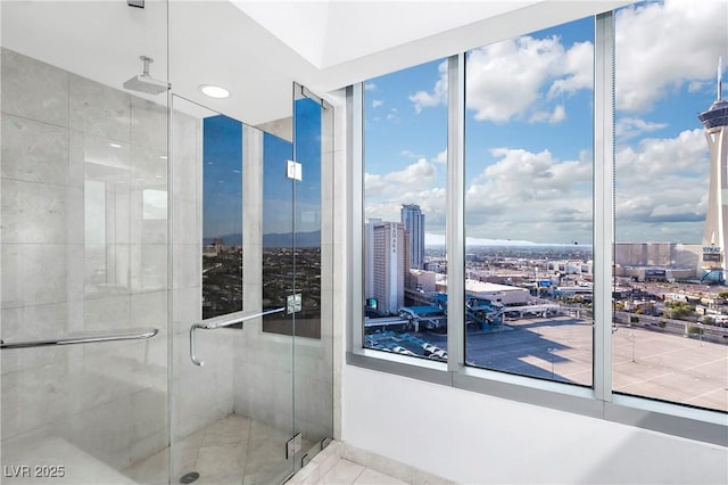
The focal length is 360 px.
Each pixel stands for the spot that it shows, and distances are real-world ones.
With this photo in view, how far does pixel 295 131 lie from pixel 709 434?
232 cm

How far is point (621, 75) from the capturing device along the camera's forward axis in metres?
1.60

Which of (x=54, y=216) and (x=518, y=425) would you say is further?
(x=518, y=425)

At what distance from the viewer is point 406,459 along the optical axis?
205 centimetres

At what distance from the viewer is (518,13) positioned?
54.4 inches

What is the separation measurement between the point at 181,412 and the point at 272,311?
63 cm

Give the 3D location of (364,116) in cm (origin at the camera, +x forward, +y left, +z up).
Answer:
(231, 0, 82)

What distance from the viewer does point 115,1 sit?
1354 millimetres

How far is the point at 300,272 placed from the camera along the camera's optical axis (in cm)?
213

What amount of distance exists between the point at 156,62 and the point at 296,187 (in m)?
0.87

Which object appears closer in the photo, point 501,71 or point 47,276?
point 47,276

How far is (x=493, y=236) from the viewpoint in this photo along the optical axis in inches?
76.1

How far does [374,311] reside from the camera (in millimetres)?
2316

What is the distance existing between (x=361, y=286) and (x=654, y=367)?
1.53 metres

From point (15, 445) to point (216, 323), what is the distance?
0.83 m

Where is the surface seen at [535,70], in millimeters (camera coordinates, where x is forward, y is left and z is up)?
(1809, -871, 877)

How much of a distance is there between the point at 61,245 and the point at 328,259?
1315 millimetres

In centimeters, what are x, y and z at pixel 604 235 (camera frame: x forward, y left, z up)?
(164, -111, 3)

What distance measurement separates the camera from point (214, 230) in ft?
5.74

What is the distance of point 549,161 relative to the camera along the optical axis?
179 cm

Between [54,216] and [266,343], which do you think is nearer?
[54,216]
